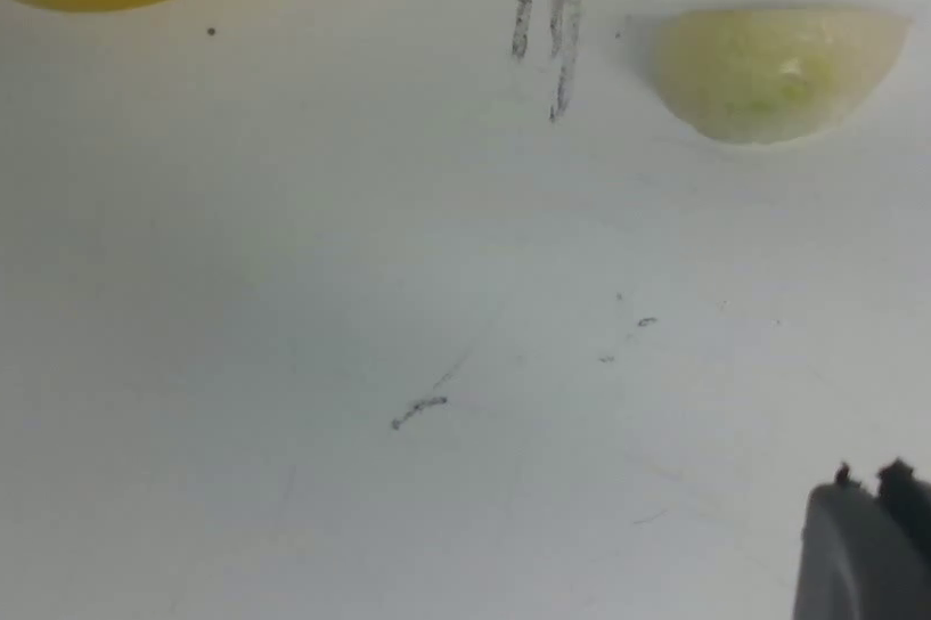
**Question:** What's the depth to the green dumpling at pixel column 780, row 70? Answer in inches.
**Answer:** It's roughly 9.0 inches from the lens.

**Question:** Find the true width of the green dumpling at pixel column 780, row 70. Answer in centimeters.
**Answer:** Somewhere near 3.0 centimeters.

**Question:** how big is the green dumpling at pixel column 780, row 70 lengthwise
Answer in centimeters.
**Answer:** I'd guess 5.3 centimeters.

